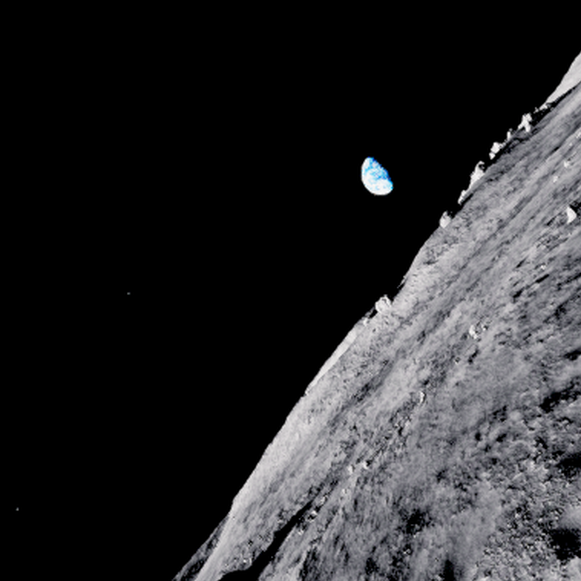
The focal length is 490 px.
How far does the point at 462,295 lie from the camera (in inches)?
1421

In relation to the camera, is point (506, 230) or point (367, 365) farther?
point (367, 365)

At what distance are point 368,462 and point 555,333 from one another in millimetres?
12723

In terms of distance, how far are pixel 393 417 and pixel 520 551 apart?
19.5 m

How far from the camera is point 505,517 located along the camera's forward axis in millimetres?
6535

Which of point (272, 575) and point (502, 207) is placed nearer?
point (272, 575)

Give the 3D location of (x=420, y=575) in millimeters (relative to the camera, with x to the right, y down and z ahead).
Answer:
(2115, 4395, 7897)

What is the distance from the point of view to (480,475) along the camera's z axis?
8373 millimetres

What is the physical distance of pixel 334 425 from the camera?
5837 cm

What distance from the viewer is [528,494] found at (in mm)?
6347

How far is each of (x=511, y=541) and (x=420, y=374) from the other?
69.4 ft

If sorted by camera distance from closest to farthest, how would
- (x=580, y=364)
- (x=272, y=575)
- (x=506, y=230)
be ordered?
(x=580, y=364)
(x=272, y=575)
(x=506, y=230)

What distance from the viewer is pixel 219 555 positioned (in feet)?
251

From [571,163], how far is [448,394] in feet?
84.0

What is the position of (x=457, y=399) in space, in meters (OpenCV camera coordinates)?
(5.01, 3.15, 14.17)

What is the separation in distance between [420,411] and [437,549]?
10.8 m

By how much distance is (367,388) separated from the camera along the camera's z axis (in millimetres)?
55059

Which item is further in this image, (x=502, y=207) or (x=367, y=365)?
(x=367, y=365)

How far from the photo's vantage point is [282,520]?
38.2 metres

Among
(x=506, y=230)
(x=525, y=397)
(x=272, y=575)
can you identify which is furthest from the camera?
(x=506, y=230)

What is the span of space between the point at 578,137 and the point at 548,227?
87.9 feet

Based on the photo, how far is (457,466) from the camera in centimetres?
989

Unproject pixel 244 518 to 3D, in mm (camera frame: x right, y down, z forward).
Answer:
(-5960, 34789, 82318)
